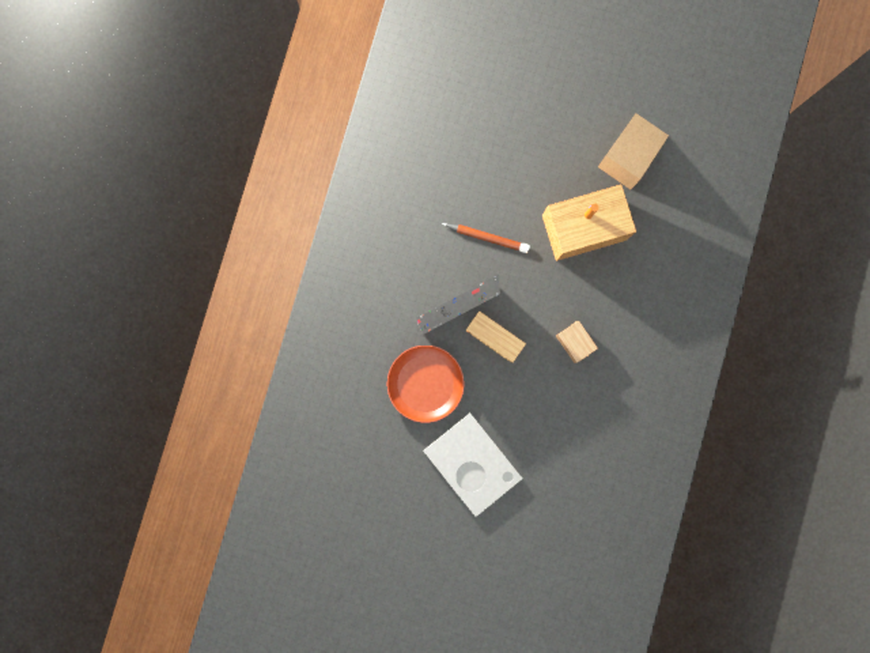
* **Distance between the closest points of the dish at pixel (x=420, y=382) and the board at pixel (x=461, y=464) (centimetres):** 1.6 cm
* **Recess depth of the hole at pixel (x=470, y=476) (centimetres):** 0.5 cm
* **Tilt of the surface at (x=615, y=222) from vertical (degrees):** 90°
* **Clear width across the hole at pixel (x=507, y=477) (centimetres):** 1.4 cm
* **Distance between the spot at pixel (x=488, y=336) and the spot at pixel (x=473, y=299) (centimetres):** 5.0 cm
